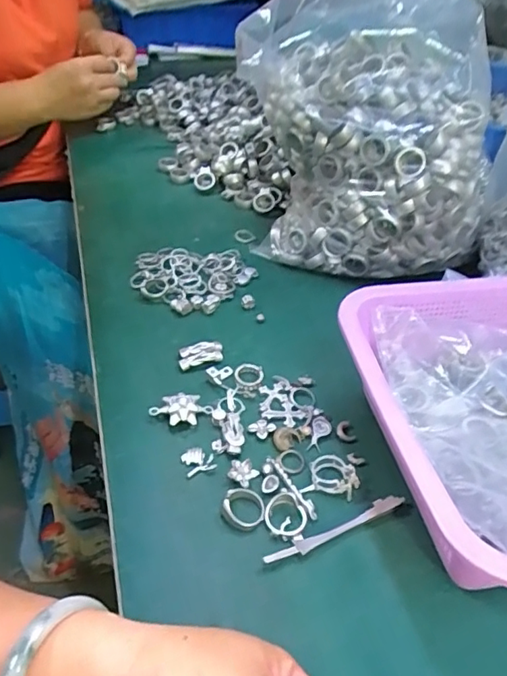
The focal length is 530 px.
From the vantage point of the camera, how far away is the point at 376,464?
0.372m

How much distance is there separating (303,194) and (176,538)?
0.369 metres

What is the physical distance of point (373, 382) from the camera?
1.040ft

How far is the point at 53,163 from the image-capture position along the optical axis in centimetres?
88.5

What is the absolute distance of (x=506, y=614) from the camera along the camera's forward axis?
29.9 cm

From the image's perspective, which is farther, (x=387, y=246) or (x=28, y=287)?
(x=28, y=287)

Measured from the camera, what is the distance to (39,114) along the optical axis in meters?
0.797

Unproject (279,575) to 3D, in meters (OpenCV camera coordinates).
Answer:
(0.015, 0.138, 0.310)

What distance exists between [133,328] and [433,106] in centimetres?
32.7

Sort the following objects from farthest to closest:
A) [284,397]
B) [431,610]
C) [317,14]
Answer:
[317,14] > [284,397] > [431,610]

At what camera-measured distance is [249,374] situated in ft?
1.400

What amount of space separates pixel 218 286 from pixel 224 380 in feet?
0.398

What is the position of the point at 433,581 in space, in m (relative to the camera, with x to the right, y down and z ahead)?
(0.106, 0.143, 0.313)

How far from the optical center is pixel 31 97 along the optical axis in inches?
29.40

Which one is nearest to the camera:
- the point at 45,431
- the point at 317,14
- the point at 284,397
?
the point at 284,397

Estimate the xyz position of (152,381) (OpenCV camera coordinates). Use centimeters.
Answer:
(-7.9, 3.4, 41.7)

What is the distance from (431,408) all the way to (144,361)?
0.225 m

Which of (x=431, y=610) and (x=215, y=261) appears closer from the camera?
(x=431, y=610)

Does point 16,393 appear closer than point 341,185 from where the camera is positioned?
No

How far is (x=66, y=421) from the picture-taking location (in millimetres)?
742

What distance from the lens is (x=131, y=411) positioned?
39.4 cm

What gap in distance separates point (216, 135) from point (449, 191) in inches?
14.27

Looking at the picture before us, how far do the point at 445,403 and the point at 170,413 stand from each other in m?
0.193
